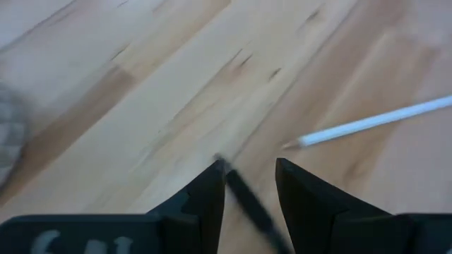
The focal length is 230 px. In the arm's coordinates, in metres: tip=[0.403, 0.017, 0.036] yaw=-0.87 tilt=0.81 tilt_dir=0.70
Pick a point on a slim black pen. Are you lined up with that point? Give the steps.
Slim black pen: at (246, 204)
Where the gripper would land if it went straight down: (245, 186)
Gap right in the picture ≈ 0.001 m
Gap up in the picture ≈ -0.011 m
Picture right, in the arm's axes = (cos(yaw), sin(yaw)) = (cos(-0.87), sin(-0.87)) = (0.645, -0.764)
Picture up, in the arm's axes = (-sin(yaw), cos(yaw)) = (0.764, 0.645)
Move = gap right × picture right + gap up × picture up = 0.001 × (0.645, -0.764) + (-0.011) × (0.764, 0.645) = (-0.008, -0.008) m
New position = tip + move = (0.403, 0.017) + (-0.008, -0.008) = (0.395, 0.009) m
Distance to move = √((-0.008)² + (-0.008)²) = 0.011 m
Lined up (within 0.02 m)? 0.011 < 0.02, so yes
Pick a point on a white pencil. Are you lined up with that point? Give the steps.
White pencil: at (373, 121)
Where the gripper would land if it went straight down: (245, 186)
Gap right in the picture ≈ 0.092 m
Gap up in the picture ≈ 0.044 m
Picture right, in the arm's axes = (cos(yaw), sin(yaw)) = (cos(-0.87), sin(-0.87)) = (0.645, -0.764)
Picture up, in the arm's axes = (-sin(yaw), cos(yaw)) = (0.764, 0.645)
Move = gap right × picture right + gap up × picture up = 0.092 × (0.645, -0.764) + 0.044 × (0.764, 0.645) = (0.093, -0.042) m
New position = tip + move = (0.403, 0.017) + (0.093, -0.042) = (0.496, -0.025) m
Distance to move = √(0.093² + (-0.042)²) = 0.102 m
Lined up (within 0.02 m)? 0.102 ≥ 0.02, so no
